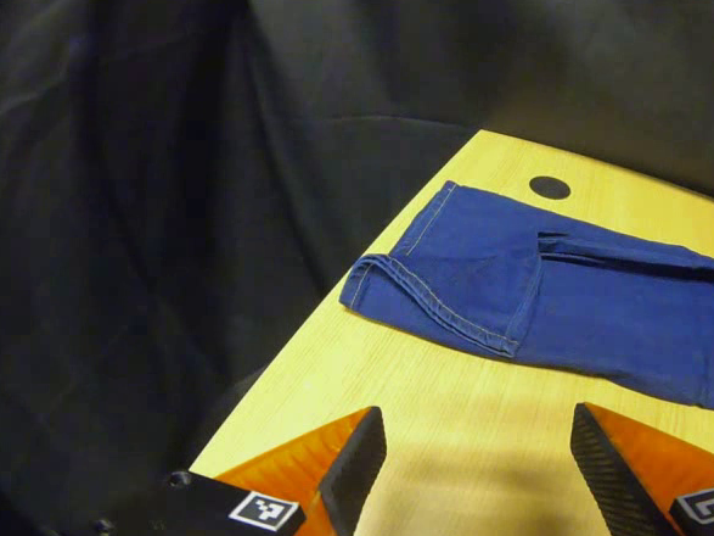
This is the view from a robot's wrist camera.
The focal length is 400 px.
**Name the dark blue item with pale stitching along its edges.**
A folded pair of pants

**Tell me: the spot @ <429, 278> or the surface at <301, 82>, which is nearer the camera?**
spot @ <429, 278>

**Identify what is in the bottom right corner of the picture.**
It is an orange and black gripper finger with part of a black-and-white marker showing.

**Give me the range from the camera to the surface at <602, 67>. Measure in centimeters. Roughly is fine. Leave out the unit.**
34

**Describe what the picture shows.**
A folded blue garment lies on a light wooden table in front of dark fabric, with two orange and black gripper fingers in the foreground.

**How much distance separates the camera from the surface at <554, 150>, in centimeters? Roughly is fine. Leave out the unit.**
48

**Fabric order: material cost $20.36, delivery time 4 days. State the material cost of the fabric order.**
$20.36

